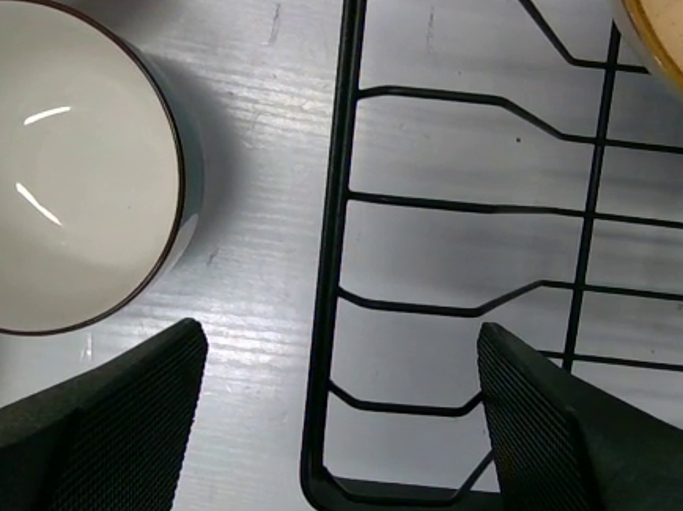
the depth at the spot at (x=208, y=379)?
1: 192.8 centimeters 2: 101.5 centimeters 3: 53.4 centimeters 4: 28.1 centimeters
4
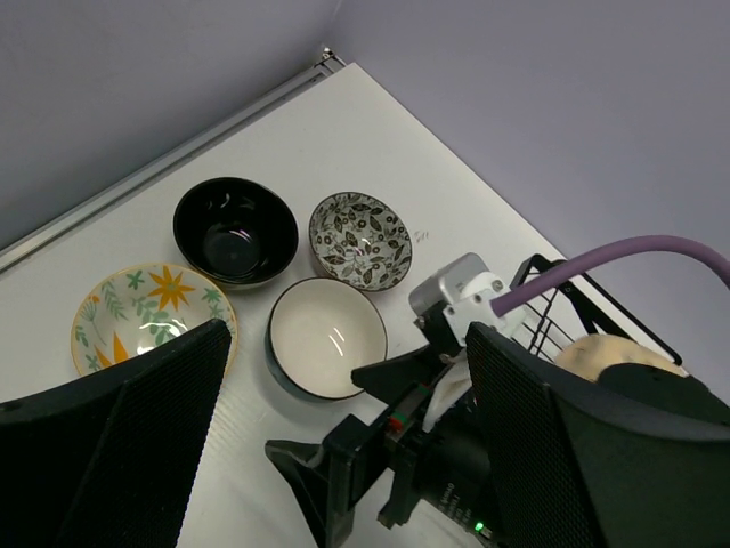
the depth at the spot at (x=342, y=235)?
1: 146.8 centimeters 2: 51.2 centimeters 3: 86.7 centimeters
2
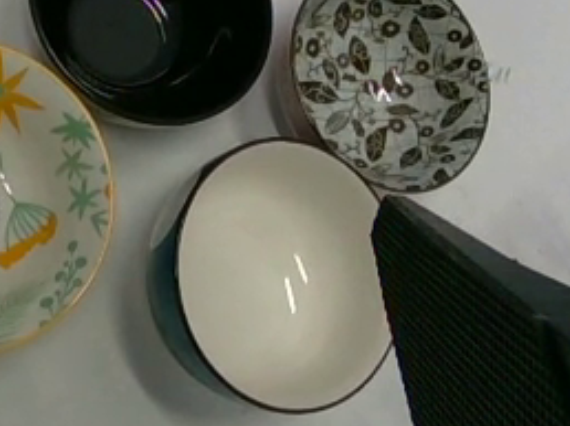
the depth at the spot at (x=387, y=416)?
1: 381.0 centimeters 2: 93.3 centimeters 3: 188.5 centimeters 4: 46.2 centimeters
4
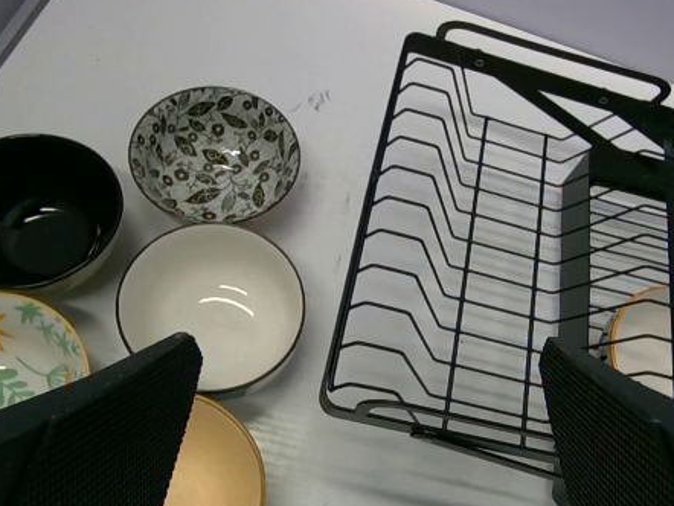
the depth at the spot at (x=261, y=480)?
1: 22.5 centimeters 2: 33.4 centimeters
2
